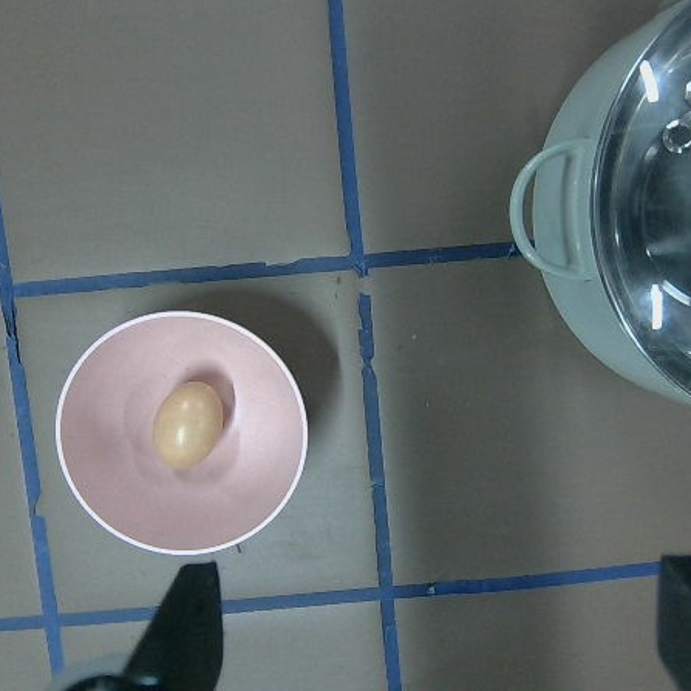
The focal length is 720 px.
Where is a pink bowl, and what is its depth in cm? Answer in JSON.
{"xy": [204, 509], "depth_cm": 47.0}
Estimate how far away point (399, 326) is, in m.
0.494
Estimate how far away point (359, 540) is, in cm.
51.1
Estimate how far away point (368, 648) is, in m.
0.520
